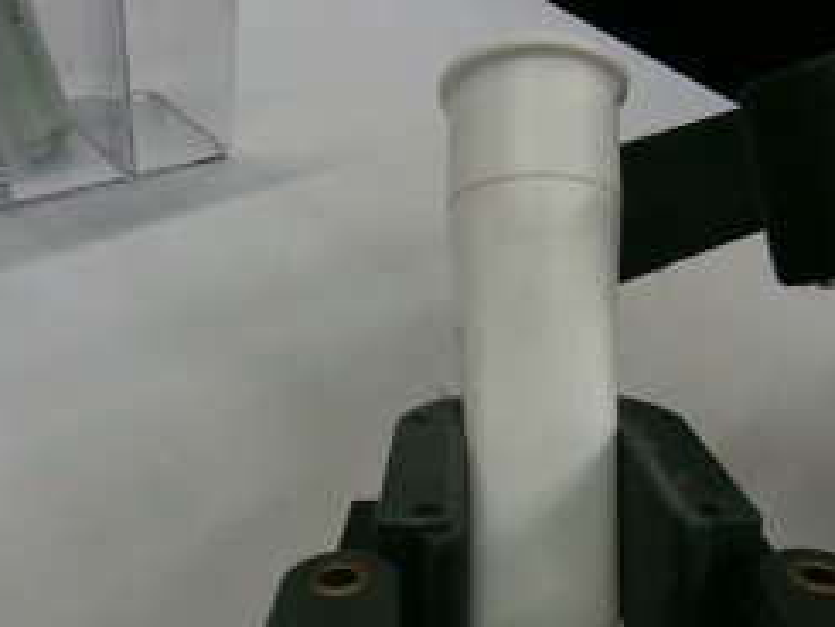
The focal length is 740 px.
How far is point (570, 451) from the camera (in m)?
0.082
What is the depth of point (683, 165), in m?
0.137
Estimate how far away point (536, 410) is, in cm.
8.3
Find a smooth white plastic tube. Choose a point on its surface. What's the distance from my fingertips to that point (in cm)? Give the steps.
Where the fingertips would meet: pixel (540, 451), depth ≈ 11.2 cm
Smooth white plastic tube: pixel (529, 93), depth ≈ 8.5 cm
Ahead = object depth - fingertip depth = 8.5 - 11.2 = -2.7 cm
Right of the fingertips ≈ -0.4 cm
Down from the fingertips ≈ -4.3 cm
Distance = √(ahead² + right² + down²) = √((-2.7)² + (-0.4)² + (-4.3)²) = 5.1 cm
